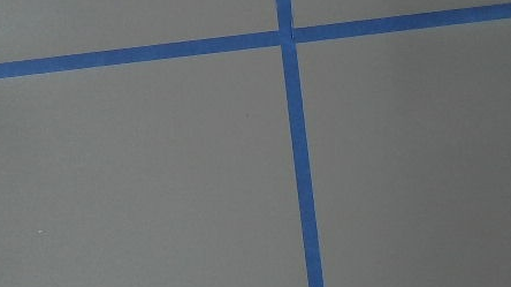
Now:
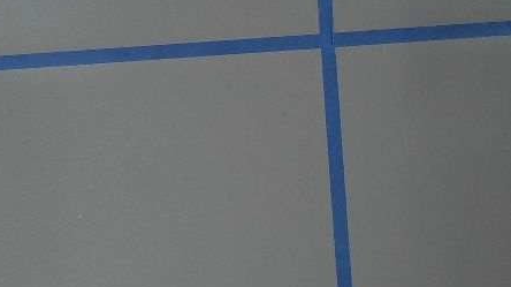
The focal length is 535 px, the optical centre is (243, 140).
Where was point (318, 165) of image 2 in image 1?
[283, 166]
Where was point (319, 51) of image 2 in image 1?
[279, 48]
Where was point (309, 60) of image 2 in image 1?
[269, 58]
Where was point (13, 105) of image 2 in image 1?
out of view
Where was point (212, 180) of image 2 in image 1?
[175, 187]
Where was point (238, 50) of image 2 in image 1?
[195, 51]
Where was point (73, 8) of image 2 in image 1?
[21, 16]
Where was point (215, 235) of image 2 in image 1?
[181, 244]
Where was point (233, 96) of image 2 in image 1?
[192, 99]
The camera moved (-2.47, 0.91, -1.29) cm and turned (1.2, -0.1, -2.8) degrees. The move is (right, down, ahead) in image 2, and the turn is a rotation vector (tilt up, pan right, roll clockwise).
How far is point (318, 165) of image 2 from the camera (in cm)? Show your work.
Same point in image 1: (283, 166)
Lens distortion: small
Corrected for the turn = (283, 166) rotated by (-1.2, 0.1, 2.8) degrees = (282, 179)
Parallax in x = 282 − 318 = -36 px
Pixels from centre = 282 − 243 = 39 px
Depth = (focal length × move right − pixels from centre × move ahead) / parallax = (535 × (-2.47) − 39 × (-1.29)) / (-36) = (-1321.45 − (-50.31)) / (-36) = -1271.14 / (-36) = 35.3 cm
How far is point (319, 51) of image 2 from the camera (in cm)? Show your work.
Same point in image 1: (279, 48)
Lens distortion: small
Corrected for the turn = (279, 48) rotated by (-1.2, 0.1, 2.8) degrees = (284, 61)
Parallax in x = 284 − 319 = -35 px
Pixels from centre = 284 − 243 = 41 px
Depth = (focal length × move right − pixels from centre × move ahead) / parallax = (535 × (-2.47) − 41 × (-1.29)) / (-35) = (-1321.45 − (-52.89)) / (-35) = -1268.56 / (-35) = 36.2 cm
